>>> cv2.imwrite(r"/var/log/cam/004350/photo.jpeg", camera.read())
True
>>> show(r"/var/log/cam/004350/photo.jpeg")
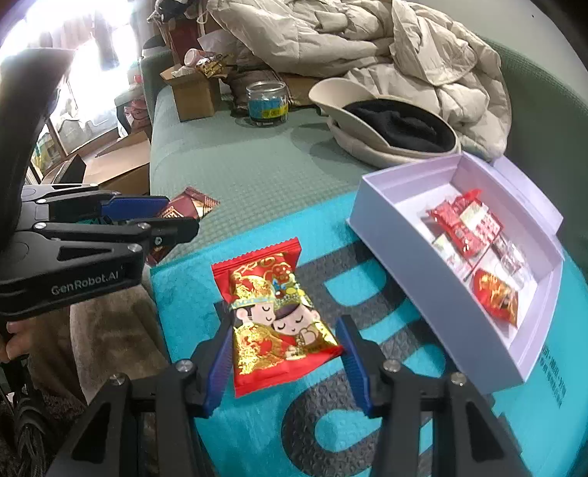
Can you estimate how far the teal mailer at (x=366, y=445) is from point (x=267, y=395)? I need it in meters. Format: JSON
{"value_m": 0.083}
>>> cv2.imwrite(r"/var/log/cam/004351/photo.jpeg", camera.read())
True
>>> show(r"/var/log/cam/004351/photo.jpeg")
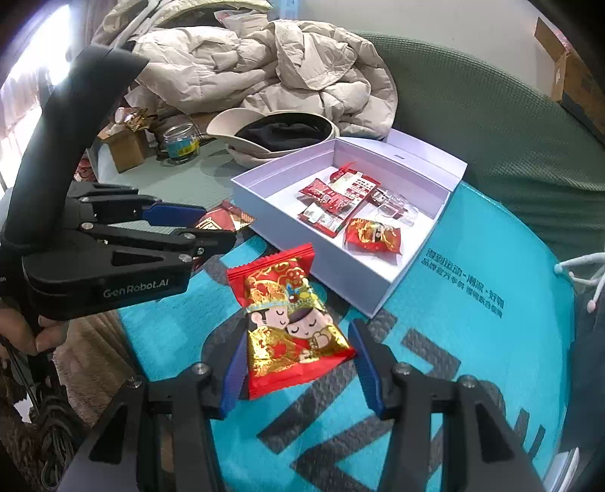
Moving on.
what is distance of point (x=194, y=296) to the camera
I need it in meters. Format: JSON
{"value_m": 0.231}
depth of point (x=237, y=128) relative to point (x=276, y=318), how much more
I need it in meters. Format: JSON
{"value_m": 0.321}
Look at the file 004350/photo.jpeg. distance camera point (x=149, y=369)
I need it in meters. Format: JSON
{"value_m": 0.142}
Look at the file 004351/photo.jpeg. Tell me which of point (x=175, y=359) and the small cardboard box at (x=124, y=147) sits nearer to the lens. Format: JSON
{"value": "point (x=175, y=359)"}
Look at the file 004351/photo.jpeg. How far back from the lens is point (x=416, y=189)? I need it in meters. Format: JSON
{"value_m": 0.321}
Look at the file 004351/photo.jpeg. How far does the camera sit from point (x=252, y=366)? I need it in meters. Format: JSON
{"value_m": 0.101}
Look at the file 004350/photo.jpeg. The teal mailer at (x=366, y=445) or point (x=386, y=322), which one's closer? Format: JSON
{"value": "teal mailer at (x=366, y=445)"}
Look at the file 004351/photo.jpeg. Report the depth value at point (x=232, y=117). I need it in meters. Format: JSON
{"value_m": 0.418}
